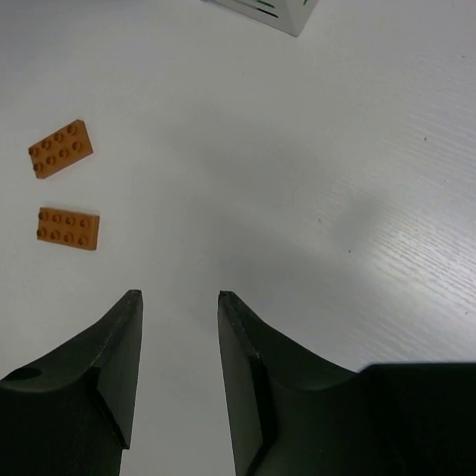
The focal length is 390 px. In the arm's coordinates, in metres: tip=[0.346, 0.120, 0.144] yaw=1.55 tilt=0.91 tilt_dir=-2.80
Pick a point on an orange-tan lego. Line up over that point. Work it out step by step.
Orange-tan lego: at (67, 146)
Spot straight below the gripper: (267, 267)
Gap right in the picture ≈ -0.178 m
Gap up in the picture ≈ 0.105 m
Picture right, in the arm's axes = (cos(yaw), sin(yaw)) = (cos(1.55), sin(1.55)) = (0.021, 1.000)
Picture up, in the arm's axes = (-sin(yaw), cos(yaw)) = (-1.000, 0.021)
Move = gap right × picture right + gap up × picture up = -0.178 × (0.021, 1.000) + 0.105 × (-1.000, 0.021) = (-0.109, -0.176) m
Goal = tip + move = (0.346, 0.120) + (-0.109, -0.176) = (0.237, -0.056) m
Distance to move = √((-0.109)² + (-0.176)²) = 0.207 m
Lined up to begin with (within 0.02 m)? 0.207 ≥ 0.02, so no
